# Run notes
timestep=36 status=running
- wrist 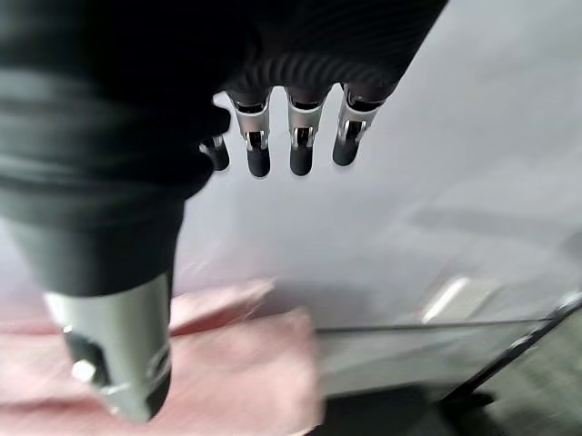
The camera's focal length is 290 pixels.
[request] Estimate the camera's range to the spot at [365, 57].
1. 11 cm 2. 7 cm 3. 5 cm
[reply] 2
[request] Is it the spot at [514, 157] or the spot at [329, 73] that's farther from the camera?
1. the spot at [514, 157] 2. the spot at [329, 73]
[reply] 1
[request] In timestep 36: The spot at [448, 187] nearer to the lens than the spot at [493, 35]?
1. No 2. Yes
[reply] 1
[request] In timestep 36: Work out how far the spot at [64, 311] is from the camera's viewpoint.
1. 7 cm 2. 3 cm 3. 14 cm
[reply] 1
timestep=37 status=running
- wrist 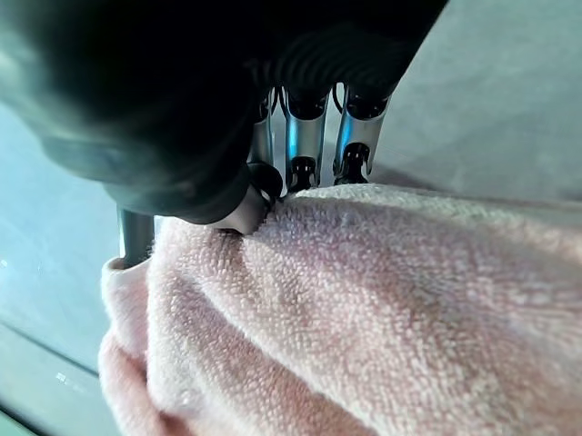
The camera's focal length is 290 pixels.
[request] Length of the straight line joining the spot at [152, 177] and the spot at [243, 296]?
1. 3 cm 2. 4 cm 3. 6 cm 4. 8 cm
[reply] 2
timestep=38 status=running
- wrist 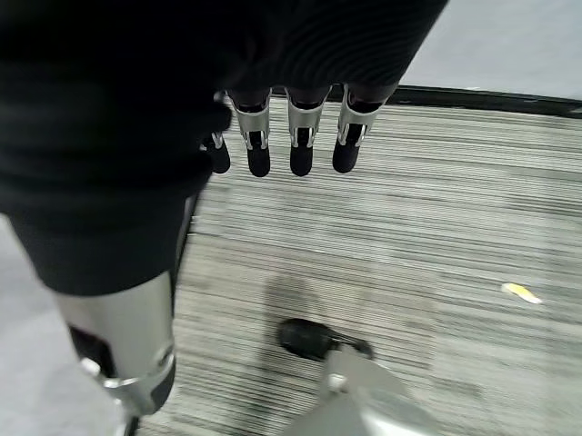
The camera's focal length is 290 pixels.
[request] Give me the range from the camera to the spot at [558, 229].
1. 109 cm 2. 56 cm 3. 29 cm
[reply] 2
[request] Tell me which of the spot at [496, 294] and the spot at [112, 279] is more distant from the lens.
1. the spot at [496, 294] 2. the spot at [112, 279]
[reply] 1
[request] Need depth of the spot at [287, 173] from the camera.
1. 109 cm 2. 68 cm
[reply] 2
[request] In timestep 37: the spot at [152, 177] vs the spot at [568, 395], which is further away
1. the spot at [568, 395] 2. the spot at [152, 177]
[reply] 1
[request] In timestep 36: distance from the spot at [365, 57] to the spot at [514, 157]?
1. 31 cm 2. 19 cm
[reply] 1
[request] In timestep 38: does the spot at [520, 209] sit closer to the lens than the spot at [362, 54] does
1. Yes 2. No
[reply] 2
